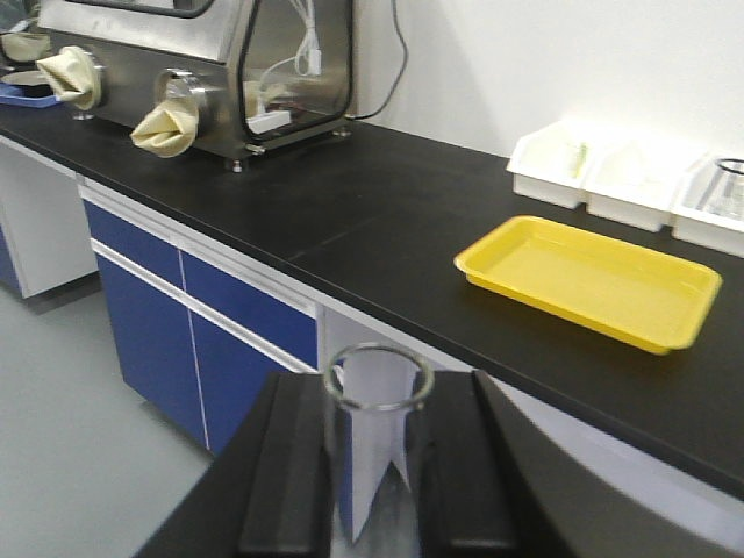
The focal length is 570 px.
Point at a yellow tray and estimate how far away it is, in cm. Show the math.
Pixel: (644, 297)
Opposite edges: (486, 235), (704, 319)
Span in the image = sqrt((704 - 486)**2 + (319 - 235)**2) = 234 px
Actual span ~ 33.9 cm
Distance = focal length * actual span / span in the image = 570 * 33.9 / 234 = 82.6 cm
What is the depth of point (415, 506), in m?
0.100
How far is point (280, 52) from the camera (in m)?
1.321
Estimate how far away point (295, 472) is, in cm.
8.8
